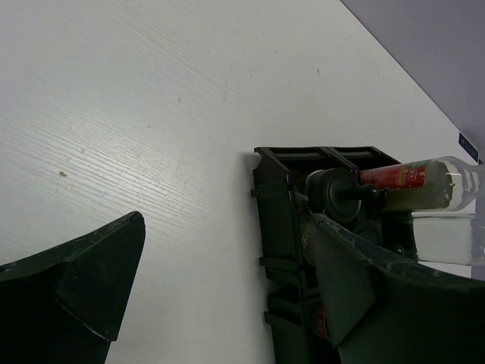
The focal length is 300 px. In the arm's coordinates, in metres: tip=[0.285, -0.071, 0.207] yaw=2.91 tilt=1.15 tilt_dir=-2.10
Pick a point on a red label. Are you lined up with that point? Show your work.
Red label: pixel (402, 176)
Spot straight below the gripper: (129, 227)
Error right in the picture ~ 0.283 m
Error up in the picture ~ 0.065 m
Picture right, in the arm's axes = (cos(yaw), sin(yaw)) = (cos(2.91), sin(2.91)) = (-0.973, 0.230)
Picture up, in the arm's axes = (-sin(yaw), cos(yaw)) = (-0.230, -0.973)
Move = error right * picture right + error up * picture up = 0.283 * (-0.973, 0.230) + 0.065 * (-0.230, -0.973) = (-0.290, 0.002) m
Target = tip + move = (0.285, -0.071) + (-0.290, 0.002) = (-0.005, -0.069) m
Length of the move = sqrt((-0.290)**2 + 0.002**2) = 0.290 m
Lined up (within 0.02 m)? 0.290 >= 0.02, so no
